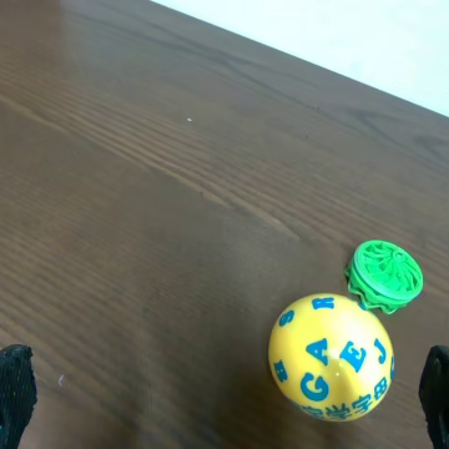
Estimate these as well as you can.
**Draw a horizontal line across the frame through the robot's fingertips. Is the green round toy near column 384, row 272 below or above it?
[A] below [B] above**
[B]

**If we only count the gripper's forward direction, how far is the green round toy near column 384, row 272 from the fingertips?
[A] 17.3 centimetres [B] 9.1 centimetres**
[A]

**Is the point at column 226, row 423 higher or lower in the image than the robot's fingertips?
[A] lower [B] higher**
[A]

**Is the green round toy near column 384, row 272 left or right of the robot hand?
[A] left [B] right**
[B]

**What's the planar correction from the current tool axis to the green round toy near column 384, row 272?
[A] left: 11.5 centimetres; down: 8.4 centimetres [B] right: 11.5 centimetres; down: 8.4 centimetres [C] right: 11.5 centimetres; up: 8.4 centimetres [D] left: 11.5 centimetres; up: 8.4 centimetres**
[B]

